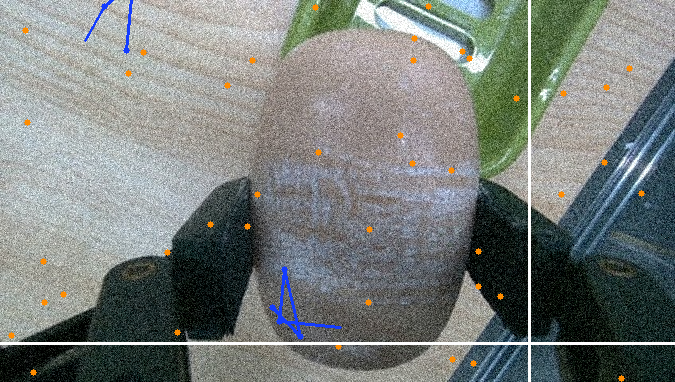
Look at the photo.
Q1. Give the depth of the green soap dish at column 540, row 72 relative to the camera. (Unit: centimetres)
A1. 12.0

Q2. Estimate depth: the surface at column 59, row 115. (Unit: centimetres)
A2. 14.9

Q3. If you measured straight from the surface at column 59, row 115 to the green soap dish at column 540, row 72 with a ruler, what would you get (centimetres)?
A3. 19.4

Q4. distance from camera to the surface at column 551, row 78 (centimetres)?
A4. 11.7

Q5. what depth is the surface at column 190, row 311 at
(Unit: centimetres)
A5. 6.9

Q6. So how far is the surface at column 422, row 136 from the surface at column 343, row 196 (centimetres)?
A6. 1.9

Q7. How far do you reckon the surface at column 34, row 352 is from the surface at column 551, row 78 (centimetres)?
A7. 15.1

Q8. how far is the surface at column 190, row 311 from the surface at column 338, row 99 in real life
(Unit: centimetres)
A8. 5.1

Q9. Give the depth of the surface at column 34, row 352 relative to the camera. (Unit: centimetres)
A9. 5.6

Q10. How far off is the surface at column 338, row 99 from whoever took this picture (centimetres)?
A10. 6.5

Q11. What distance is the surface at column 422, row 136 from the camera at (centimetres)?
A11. 6.6

